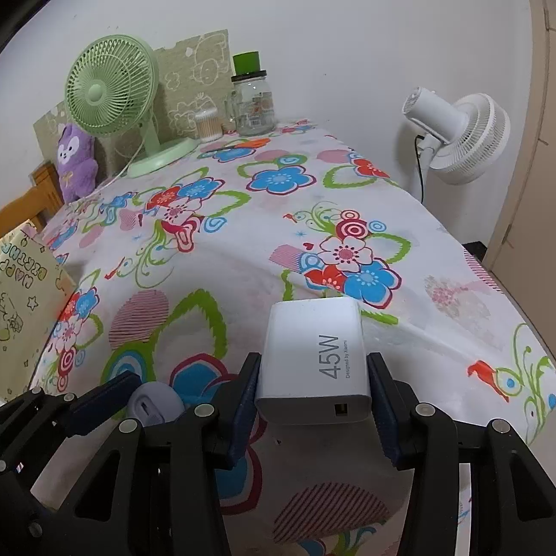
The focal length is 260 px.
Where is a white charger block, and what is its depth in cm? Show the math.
Location: (312, 379)
Edges: (260, 366), (365, 358)
Apparent size = √((365 - 260)² + (366 - 358)²) = 105 px
Physical size ≈ 4.3 cm
Depth = focal length × physical size / apparent size = 260 × 4.3 / 105 = 10.6 cm
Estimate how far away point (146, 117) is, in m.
0.365
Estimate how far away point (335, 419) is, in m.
0.102
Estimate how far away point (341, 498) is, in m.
0.090
